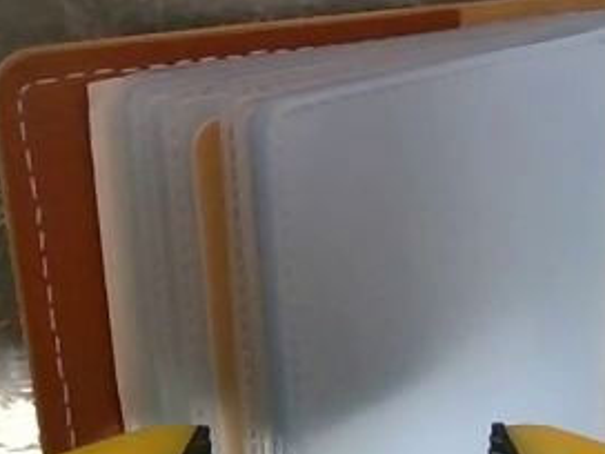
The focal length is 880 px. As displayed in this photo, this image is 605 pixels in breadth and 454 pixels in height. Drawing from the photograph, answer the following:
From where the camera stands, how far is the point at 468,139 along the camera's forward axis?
0.100 m

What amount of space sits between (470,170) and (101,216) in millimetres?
42

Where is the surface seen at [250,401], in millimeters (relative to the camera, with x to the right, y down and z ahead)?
(-6, 19, 97)

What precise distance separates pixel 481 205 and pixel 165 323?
0.127ft

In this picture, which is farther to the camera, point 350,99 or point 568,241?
point 568,241

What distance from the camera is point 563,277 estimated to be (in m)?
0.115

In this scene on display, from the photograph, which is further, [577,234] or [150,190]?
[577,234]

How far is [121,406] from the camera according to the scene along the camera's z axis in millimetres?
105

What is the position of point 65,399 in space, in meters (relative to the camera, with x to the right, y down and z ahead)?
(-0.027, 0.019, 0.103)

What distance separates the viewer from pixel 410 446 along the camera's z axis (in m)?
0.109

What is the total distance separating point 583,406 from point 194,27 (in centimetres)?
7.5

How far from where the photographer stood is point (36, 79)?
94 mm

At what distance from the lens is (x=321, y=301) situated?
9.6 centimetres

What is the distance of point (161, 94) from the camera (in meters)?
0.091

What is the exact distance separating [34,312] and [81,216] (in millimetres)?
12

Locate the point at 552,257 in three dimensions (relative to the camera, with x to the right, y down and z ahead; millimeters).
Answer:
(32, 4, 113)

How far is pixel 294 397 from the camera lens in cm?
9.8

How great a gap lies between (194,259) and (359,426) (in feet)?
0.094

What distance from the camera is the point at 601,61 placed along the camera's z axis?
107mm
